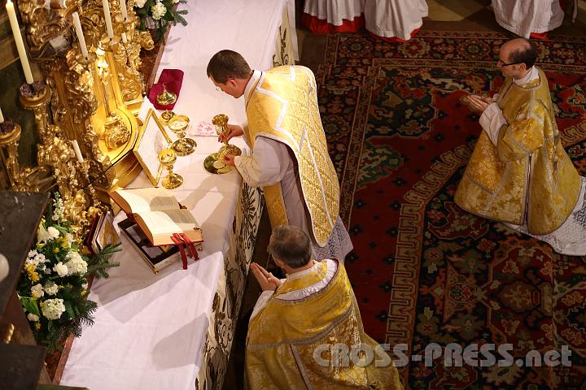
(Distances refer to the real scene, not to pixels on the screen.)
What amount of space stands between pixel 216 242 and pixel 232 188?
0.42m

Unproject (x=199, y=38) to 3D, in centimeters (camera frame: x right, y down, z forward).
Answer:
(-67, -112, 566)

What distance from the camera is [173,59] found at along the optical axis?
5.49 meters

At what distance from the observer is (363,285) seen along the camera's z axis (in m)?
5.19

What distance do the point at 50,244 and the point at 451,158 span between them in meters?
3.44

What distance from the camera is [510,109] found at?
5000mm

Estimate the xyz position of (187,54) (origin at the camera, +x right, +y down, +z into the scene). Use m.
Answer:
(-0.74, -0.99, 5.53)

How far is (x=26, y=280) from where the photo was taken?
3.43m

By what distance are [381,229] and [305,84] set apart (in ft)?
4.79

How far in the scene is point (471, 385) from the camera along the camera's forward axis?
4605 millimetres

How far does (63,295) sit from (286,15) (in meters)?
3.42

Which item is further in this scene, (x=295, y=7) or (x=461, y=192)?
(x=295, y=7)

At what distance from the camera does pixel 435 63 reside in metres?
7.02

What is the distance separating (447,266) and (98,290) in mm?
2387

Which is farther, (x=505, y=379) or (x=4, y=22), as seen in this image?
(x=505, y=379)

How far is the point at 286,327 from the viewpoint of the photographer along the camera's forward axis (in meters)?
3.80

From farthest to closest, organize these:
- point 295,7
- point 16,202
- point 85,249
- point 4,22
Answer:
point 295,7, point 85,249, point 4,22, point 16,202

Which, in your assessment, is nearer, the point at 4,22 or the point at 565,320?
the point at 4,22

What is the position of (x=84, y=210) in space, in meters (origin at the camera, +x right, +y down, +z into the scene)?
(-1.07, 0.08, 4.06)

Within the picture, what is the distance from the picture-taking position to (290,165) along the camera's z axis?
435 centimetres

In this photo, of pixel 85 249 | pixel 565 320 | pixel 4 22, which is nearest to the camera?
pixel 4 22

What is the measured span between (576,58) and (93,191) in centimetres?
472

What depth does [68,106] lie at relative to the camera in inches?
156
